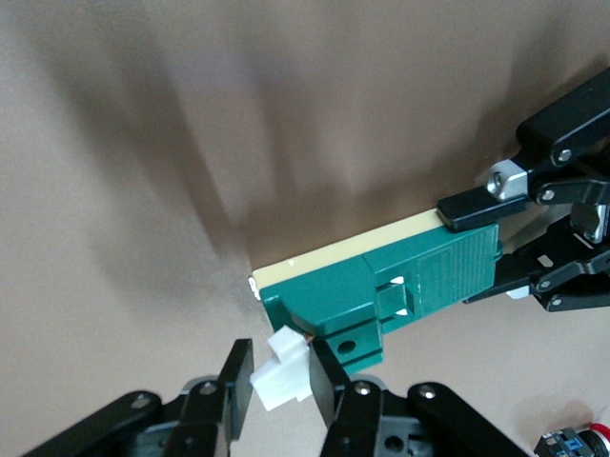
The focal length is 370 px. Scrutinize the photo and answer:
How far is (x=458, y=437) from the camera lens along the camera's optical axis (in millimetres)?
91

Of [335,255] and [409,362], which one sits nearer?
[335,255]

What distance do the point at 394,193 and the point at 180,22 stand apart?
4.64 inches

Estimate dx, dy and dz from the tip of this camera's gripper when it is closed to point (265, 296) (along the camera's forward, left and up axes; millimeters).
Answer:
(5, 8, 29)

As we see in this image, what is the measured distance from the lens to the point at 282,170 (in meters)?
0.163

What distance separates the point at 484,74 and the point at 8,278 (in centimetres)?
22.6

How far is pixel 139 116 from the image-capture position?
0.137 m

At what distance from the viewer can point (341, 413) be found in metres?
0.098

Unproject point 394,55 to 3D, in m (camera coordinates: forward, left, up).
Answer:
(0.151, -0.036, 0.072)

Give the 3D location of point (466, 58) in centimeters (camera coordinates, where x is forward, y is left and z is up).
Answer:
(16.0, -6.9, 7.5)

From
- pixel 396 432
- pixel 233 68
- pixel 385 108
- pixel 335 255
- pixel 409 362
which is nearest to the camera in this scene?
pixel 396 432

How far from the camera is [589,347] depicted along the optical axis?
32.1cm

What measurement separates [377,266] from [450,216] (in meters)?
0.043

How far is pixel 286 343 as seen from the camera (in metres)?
0.151

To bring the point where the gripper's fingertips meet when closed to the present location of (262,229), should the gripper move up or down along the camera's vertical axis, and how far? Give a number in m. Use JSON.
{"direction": "up", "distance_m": 0.060}

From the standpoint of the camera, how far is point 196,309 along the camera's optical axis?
0.188 m

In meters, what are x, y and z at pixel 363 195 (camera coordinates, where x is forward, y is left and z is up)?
(0.180, -0.027, 0.017)

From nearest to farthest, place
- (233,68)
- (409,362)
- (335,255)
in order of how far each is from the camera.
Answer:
1. (233,68)
2. (335,255)
3. (409,362)

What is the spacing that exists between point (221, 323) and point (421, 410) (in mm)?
122

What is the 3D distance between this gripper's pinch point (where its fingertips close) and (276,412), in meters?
0.108

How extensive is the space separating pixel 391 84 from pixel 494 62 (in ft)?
0.165

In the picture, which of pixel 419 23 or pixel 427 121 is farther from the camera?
pixel 427 121

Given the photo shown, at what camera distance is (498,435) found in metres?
0.094

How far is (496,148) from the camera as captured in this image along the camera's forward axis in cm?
18.8

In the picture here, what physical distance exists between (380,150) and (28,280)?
165 millimetres

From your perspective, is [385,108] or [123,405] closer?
[123,405]

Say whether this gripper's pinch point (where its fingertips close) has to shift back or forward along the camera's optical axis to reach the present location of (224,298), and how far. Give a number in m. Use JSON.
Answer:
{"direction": "forward", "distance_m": 0.025}
